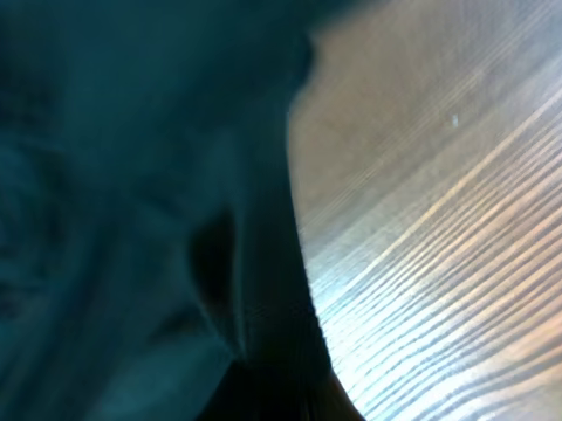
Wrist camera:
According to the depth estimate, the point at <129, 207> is 272 mm from the camera.
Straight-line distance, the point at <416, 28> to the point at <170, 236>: 204 mm.
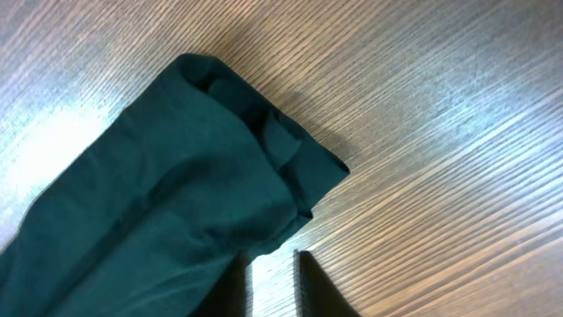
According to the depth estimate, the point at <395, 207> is 241 mm from the camera.
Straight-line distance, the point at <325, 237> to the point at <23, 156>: 253 mm.
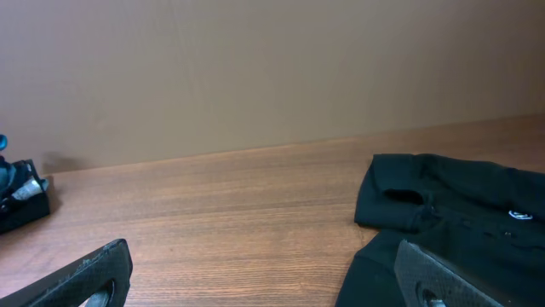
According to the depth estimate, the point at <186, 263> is 352 mm from the camera.
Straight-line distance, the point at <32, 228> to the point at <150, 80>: 348 mm.
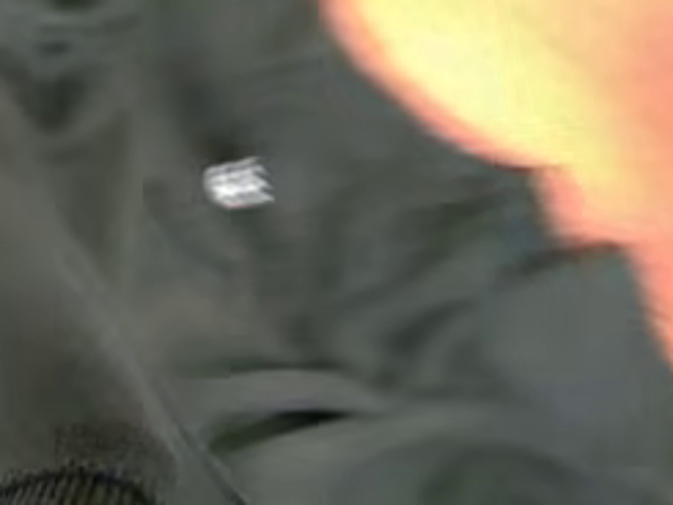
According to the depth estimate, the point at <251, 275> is 377 mm from the camera.
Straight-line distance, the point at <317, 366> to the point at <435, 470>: 67 mm.
